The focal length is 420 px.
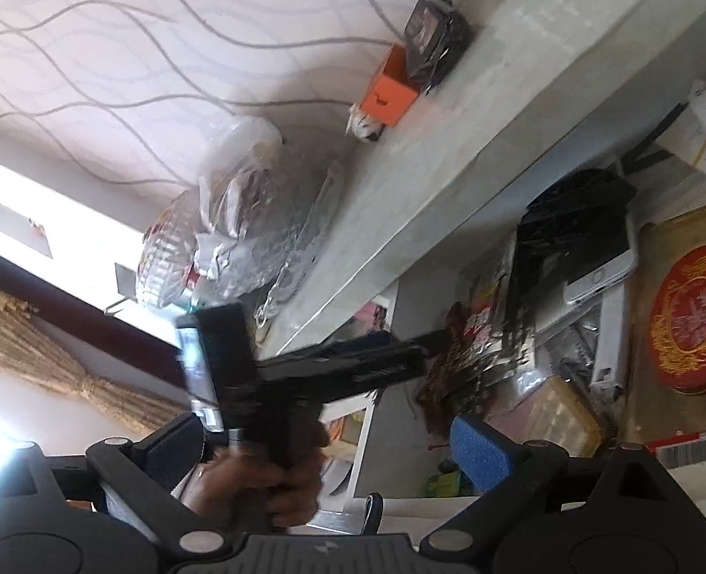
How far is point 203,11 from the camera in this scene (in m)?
0.52

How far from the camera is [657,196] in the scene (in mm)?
230

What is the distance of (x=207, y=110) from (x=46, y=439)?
76.15 inches

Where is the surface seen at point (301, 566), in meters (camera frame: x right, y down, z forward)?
(-0.007, 0.038, 0.049)

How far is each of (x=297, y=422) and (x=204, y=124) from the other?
650 millimetres

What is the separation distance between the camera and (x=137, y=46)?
0.58m

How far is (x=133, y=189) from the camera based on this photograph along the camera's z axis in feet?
2.96

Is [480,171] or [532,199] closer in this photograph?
[480,171]

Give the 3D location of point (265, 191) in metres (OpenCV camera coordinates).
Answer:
(-0.118, -0.131, 0.559)

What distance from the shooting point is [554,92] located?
18.6 cm

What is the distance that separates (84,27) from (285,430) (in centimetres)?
77.4

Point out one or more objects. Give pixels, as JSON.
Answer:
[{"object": "glass dish", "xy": [232, 220]}]

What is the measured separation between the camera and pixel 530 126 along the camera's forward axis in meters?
0.21

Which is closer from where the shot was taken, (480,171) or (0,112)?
(480,171)

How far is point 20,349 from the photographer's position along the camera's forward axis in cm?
166.0

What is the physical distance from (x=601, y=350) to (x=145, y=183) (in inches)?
37.44

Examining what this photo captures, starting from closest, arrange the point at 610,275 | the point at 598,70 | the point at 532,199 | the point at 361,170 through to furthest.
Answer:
the point at 598,70
the point at 610,275
the point at 532,199
the point at 361,170

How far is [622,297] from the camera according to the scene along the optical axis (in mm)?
214
